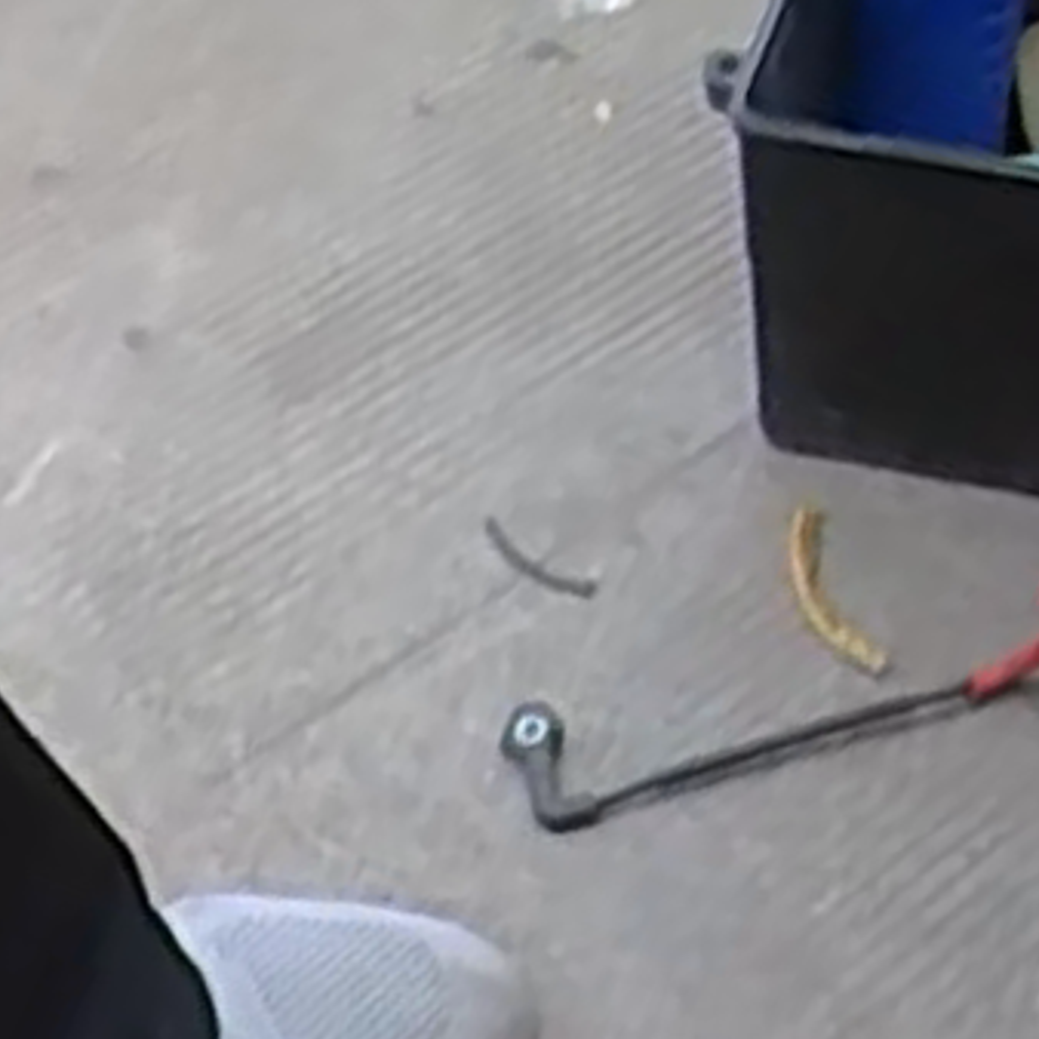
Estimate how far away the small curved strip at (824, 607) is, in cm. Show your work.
Opposite edges: (798, 507), (874, 678)
Physical size ~ 5.6 cm
Size in pixels = sqrt((874 - 798)**2 + (678 - 507)**2) = 187 px
Focal length ~ 2170 px
Depth = focal length * physical size / size in pixels = 2170 * 5.6 / 187 = 65.0 cm
